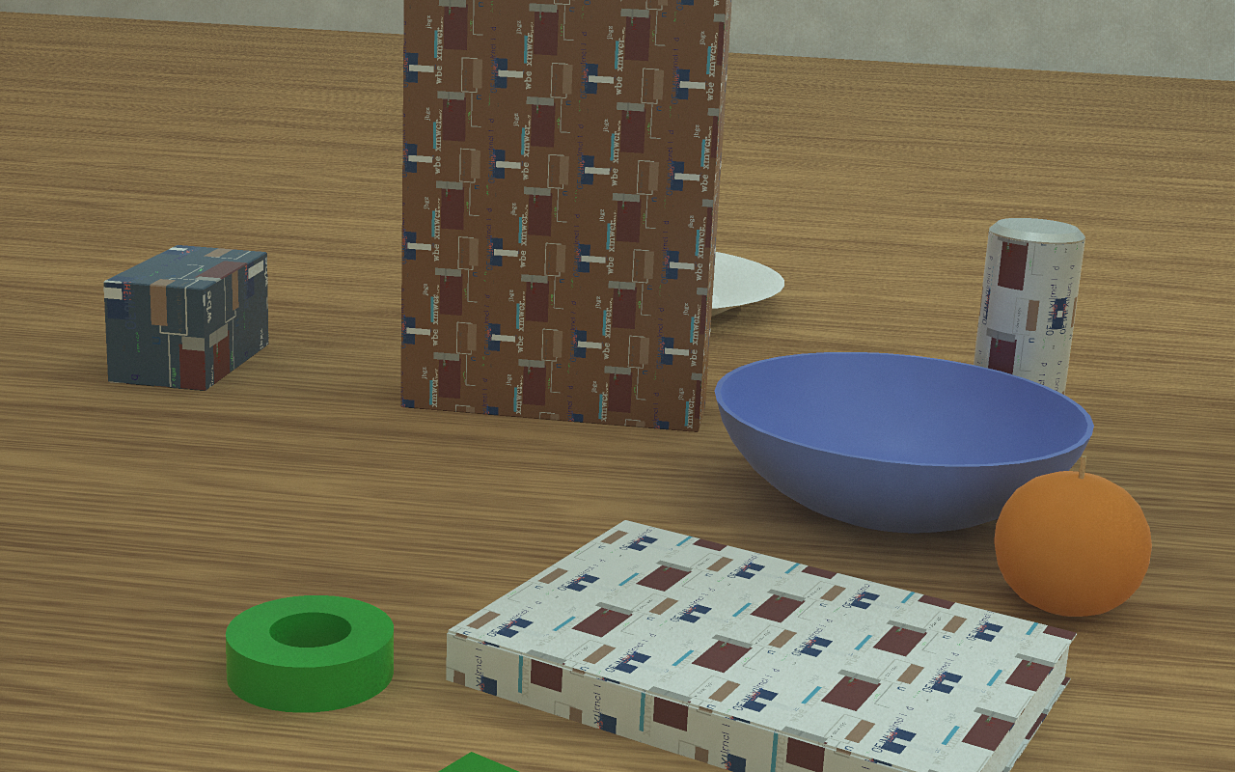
1. Compare the point at (973,144) with the book at pixel (762,660): which one is closer to the camera?
(1) the book at pixel (762,660)
(2) the point at (973,144)
1
2. Compare the depth of the box at pixel (186,317) and the point at (851,688). Which is farther?
(1) the box at pixel (186,317)
(2) the point at (851,688)
1
3. How far apart are the book at pixel (762,660) and the box at pixel (186,317) in real space, point to point?
(1) 13.6 cm
(2) 49.5 cm
(3) 25.9 cm
2
4. depth from camera for the bowl at pixel (898,427)
(1) 42.7 cm
(2) 62.9 cm
(3) 92.5 cm
(4) 136.0 cm
3
5. Does the point at (315,557) or the point at (336,693) sit farther from the camera?
(1) the point at (336,693)
(2) the point at (315,557)
2
6. the depth at the point at (782,423)?
(1) 90.7 cm
(2) 189.5 cm
1
7. How far into the scene is the point at (882,396), counting from the camera?
(1) 93.4 cm
(2) 180.3 cm
1
